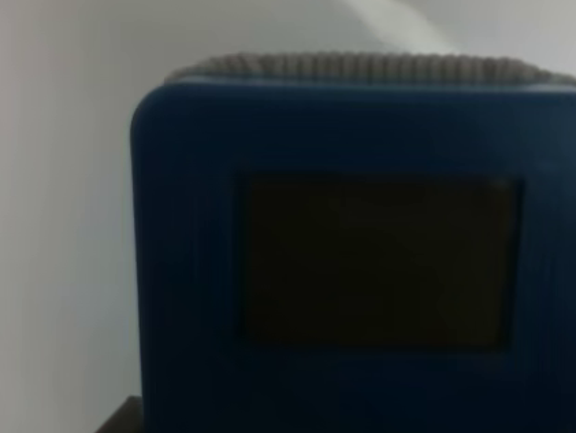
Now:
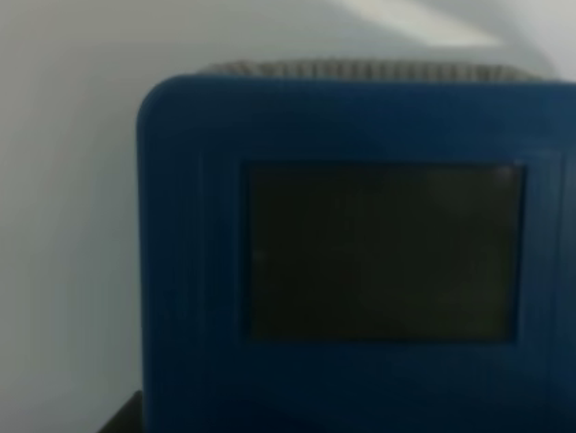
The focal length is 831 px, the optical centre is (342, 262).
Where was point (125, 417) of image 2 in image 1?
on the gripper
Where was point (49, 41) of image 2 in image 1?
out of view
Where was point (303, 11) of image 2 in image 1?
out of view
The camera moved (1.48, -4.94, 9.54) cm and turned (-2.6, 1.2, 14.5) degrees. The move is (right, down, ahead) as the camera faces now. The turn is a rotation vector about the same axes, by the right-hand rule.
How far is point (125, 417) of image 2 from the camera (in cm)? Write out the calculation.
Same point in image 1: it moves with the camera, so can't triangulate
Depth by eye: about 11.7 cm
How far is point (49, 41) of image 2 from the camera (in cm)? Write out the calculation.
Same point in image 1: out of view, so can't triangulate
Depth by eye: about 14.2 cm
